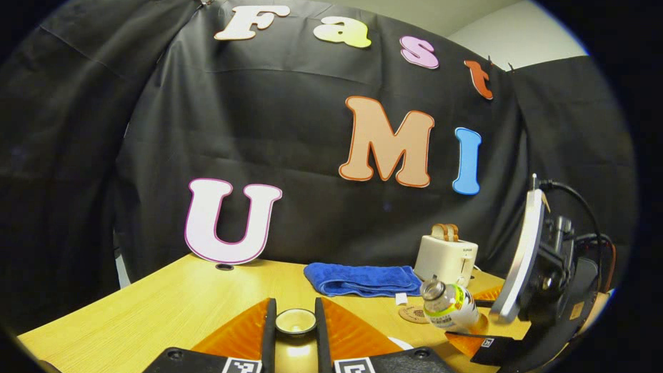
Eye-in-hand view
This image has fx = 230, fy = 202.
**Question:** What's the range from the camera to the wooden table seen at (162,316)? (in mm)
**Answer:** 230

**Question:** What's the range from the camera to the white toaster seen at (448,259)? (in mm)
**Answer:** 561

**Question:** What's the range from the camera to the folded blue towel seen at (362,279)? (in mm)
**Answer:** 556

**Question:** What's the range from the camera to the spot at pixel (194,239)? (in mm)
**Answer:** 584

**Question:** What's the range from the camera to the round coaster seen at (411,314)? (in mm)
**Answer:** 394

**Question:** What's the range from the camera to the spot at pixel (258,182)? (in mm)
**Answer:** 683

